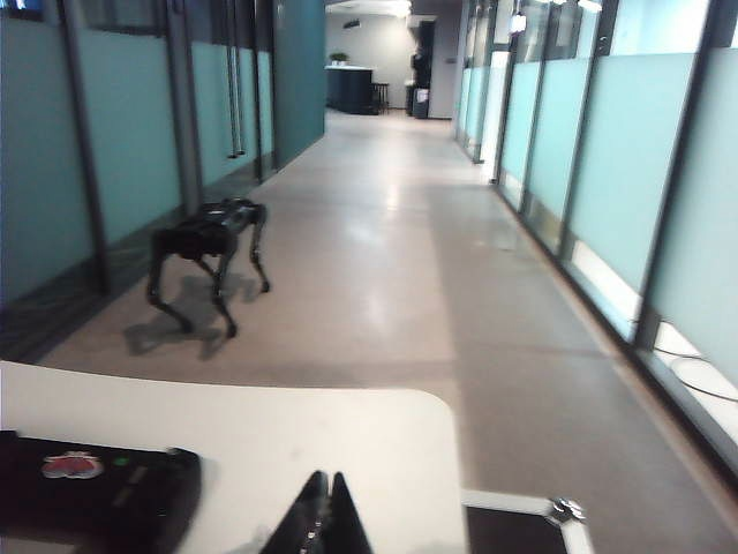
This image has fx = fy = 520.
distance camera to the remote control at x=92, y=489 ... 0.428 m.
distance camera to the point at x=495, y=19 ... 5.361 m.
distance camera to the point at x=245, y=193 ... 4.433 m.
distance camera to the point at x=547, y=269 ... 3.168 m.
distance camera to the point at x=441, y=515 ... 0.455 m.
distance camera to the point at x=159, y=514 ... 0.395 m.
